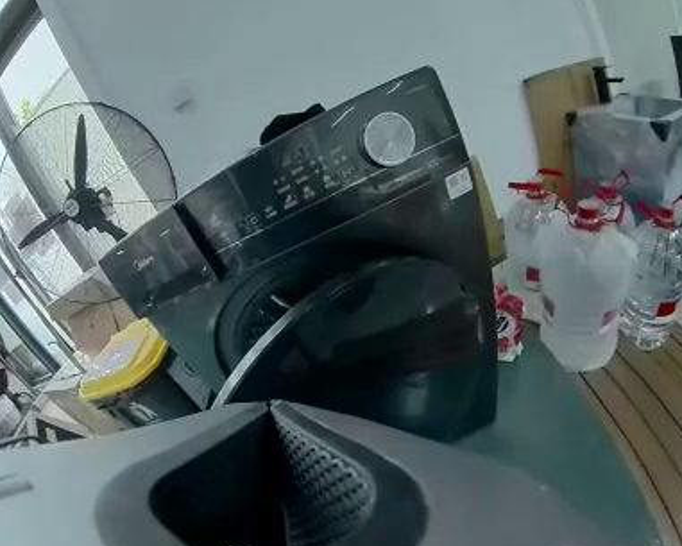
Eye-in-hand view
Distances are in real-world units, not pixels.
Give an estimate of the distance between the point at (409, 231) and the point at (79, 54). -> It comes to 1557 millimeters.
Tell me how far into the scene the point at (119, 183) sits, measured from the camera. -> 837 millimeters.
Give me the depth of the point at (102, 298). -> The point at (102, 298) sits about 989 millimeters away.
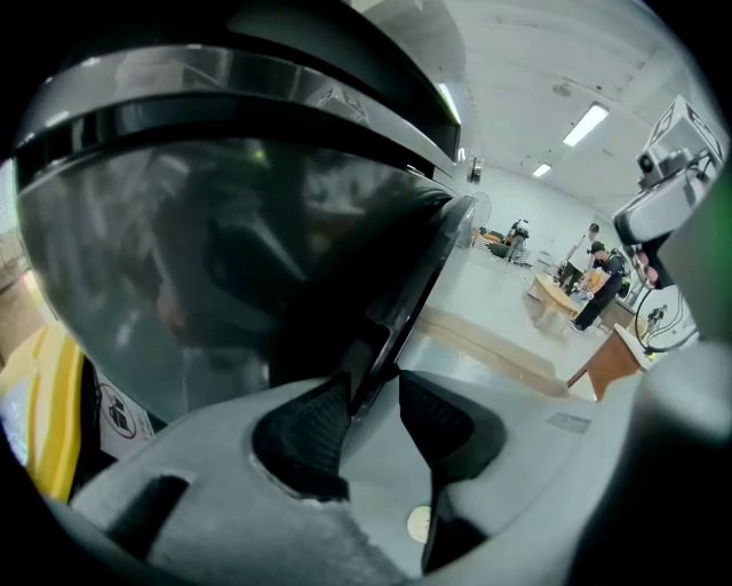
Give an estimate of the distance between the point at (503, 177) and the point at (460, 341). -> It comes to 5747 millimeters.
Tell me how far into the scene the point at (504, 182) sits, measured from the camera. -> 3897 millimeters.
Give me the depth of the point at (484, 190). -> The point at (484, 190) sits about 4280 millimeters away.
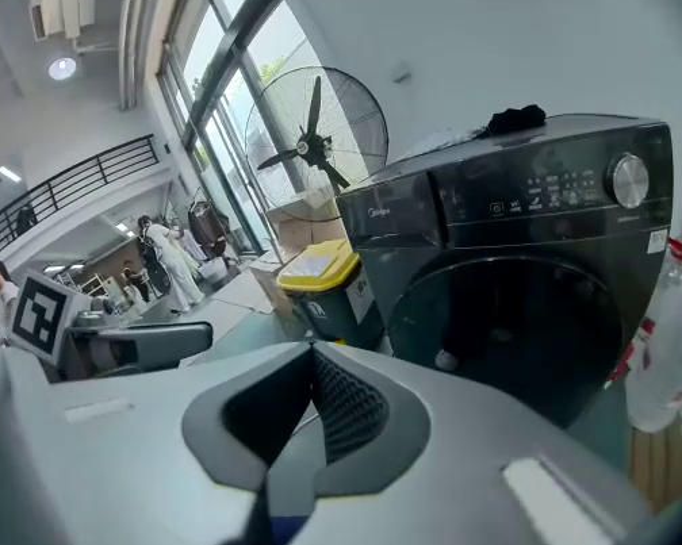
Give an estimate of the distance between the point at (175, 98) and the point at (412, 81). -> It comes to 4404 millimeters.
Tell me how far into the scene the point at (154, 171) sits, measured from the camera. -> 3056 millimeters.
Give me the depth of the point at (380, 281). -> The point at (380, 281) sits about 486 millimeters away.
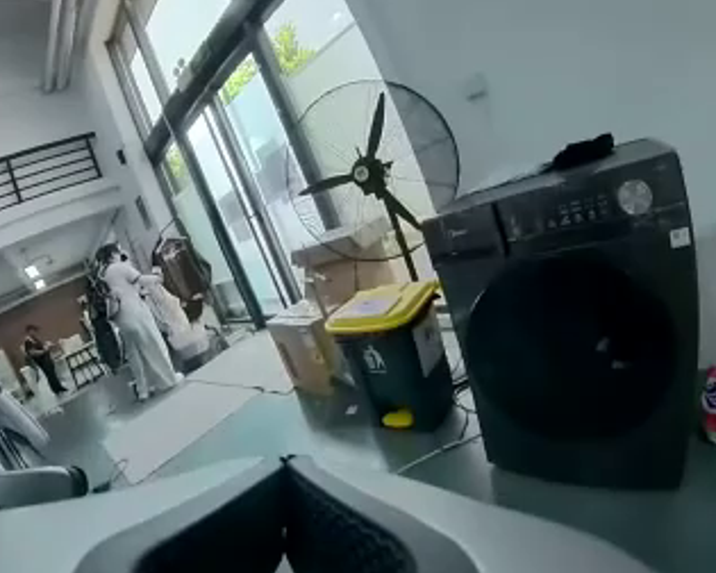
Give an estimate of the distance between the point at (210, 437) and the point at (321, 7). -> It comes to 2859 millimeters.
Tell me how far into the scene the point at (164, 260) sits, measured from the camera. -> 3602 millimeters.
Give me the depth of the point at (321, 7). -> The point at (321, 7) sits about 1921 millimeters away.
